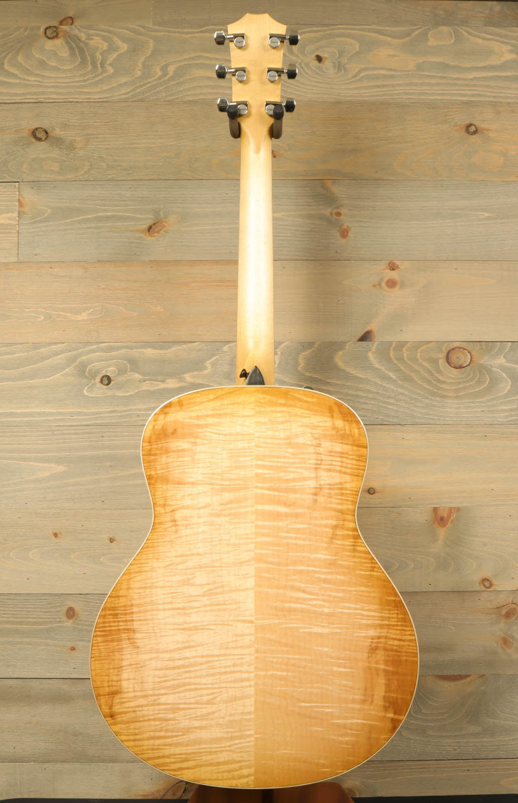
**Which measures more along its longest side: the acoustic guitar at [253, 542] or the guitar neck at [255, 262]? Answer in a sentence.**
Between the acoustic guitar at [253, 542] and the guitar neck at [255, 262], the one that would be longer end to end is the acoustic guitar.

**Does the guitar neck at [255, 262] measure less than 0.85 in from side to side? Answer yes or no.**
no

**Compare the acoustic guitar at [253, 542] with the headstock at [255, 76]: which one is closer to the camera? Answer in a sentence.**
Looking at the acoustic guitar at [253, 542] and the headstock at [255, 76], what sits nearer the lens is the acoustic guitar.

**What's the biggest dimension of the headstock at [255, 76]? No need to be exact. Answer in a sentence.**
The span of the headstock at [255, 76] along its longest direction is 8 in.

